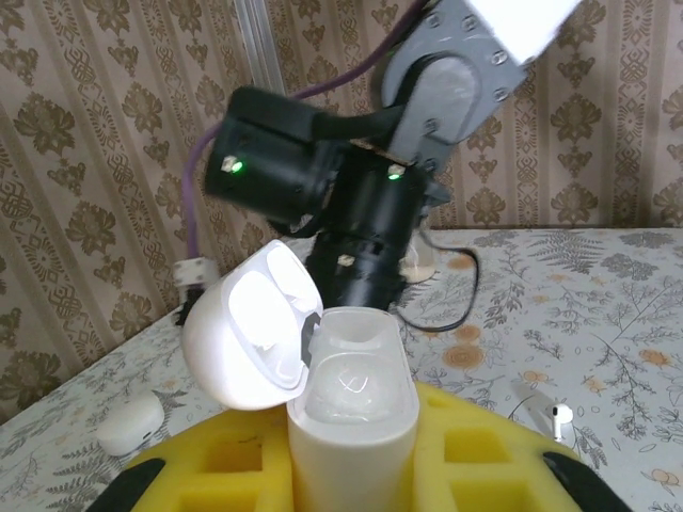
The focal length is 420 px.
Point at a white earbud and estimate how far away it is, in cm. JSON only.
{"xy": [560, 411], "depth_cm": 31.1}
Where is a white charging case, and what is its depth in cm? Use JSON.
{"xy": [131, 424], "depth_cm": 37.7}
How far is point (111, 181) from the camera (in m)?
0.572
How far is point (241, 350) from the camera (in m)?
0.060
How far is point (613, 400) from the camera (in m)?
0.328
